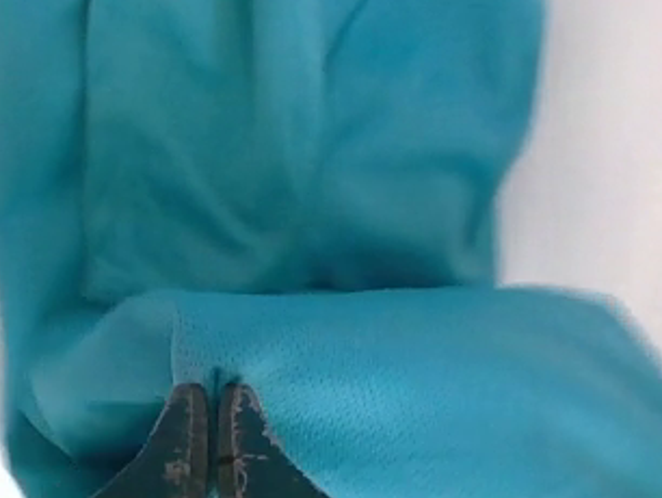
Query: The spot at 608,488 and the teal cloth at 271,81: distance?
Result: about 16.6 cm
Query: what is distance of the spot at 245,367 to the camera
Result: about 15.8 cm
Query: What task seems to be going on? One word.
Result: Folding
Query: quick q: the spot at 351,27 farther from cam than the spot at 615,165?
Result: no
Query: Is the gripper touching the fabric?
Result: Yes, it is.
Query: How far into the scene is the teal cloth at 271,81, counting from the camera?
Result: about 29.1 cm
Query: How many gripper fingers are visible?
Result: Two gripper fingers are visible.
